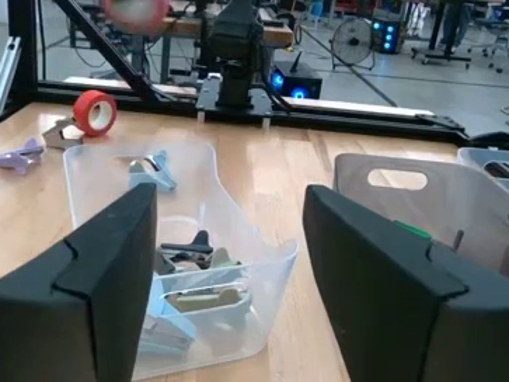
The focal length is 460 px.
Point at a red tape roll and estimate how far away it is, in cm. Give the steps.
Location: (97, 106)
Edges: (94, 90), (94, 135)
Apparent span = 135 − 90 = 45 px
Physical span ≈ 6.3 cm
Distance from the camera = focal length × physical span ÷ apparent span = 460 × 6.3 ÷ 45 = 64.4 cm
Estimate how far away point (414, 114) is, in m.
0.812
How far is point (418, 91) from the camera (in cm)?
367.7
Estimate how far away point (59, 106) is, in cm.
77.1
